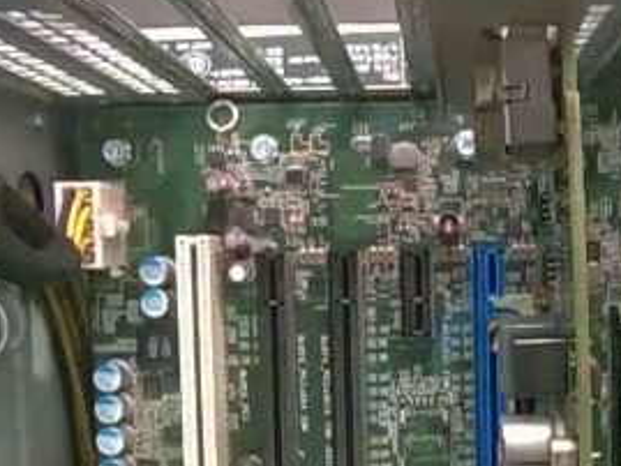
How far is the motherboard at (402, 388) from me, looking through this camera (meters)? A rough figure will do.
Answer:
0.26
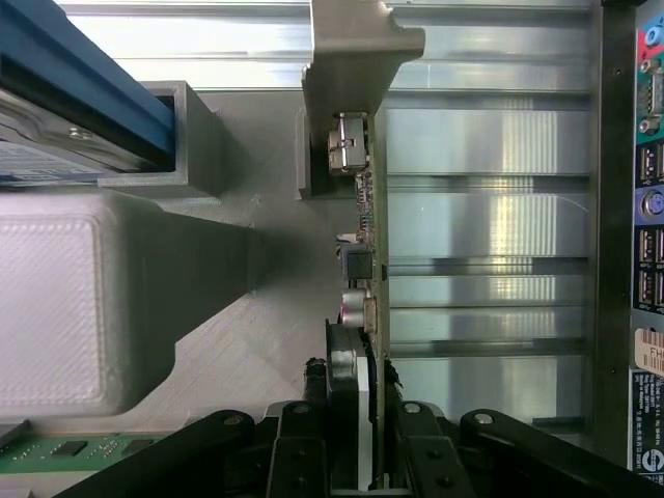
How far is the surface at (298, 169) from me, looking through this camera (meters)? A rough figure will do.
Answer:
0.15
